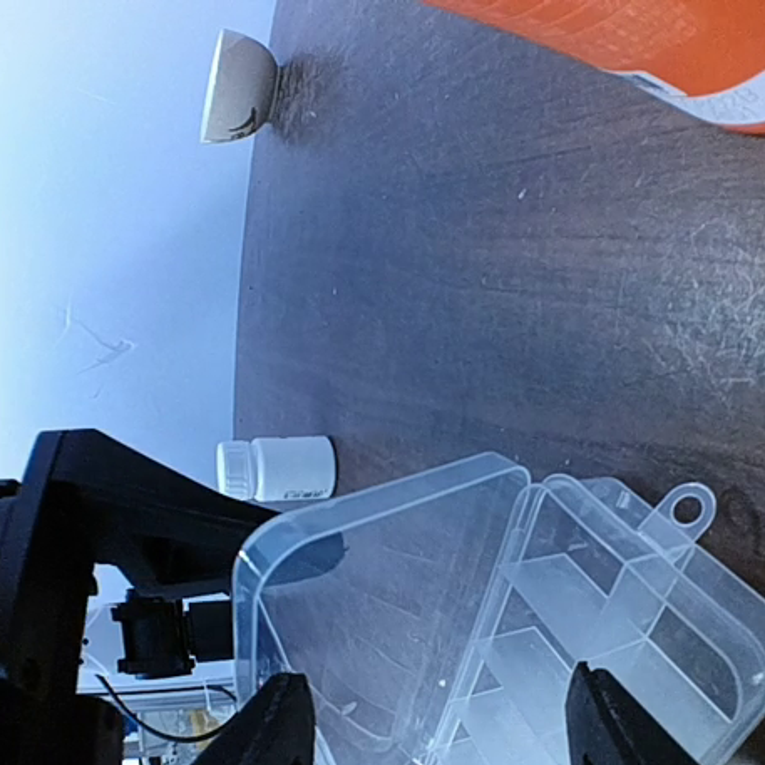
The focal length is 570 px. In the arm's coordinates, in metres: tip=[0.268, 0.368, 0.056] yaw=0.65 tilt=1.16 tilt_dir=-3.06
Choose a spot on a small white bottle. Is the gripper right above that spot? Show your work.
Small white bottle: pixel (261, 469)
Spot straight below the gripper: (621, 651)
Error right in the image ~ -0.190 m
Error up in the image ~ 0.039 m
Image right, in the arm's axes = (cos(yaw), sin(yaw)) = (cos(0.65), sin(0.65)) = (0.796, 0.605)
Image up, in the arm's axes = (-sin(yaw), cos(yaw)) = (-0.605, 0.796)
Move = error right * image right + error up * image up = -0.190 * (0.796, 0.605) + 0.039 * (-0.605, 0.796) = (-0.175, -0.084) m
New position = tip + move = (0.268, 0.368) + (-0.175, -0.084) = (0.093, 0.284) m
Distance to move = sqrt((-0.175)**2 + (-0.084)**2) = 0.194 m
Lined up (within 0.02 m)? 0.194 >= 0.02, so no
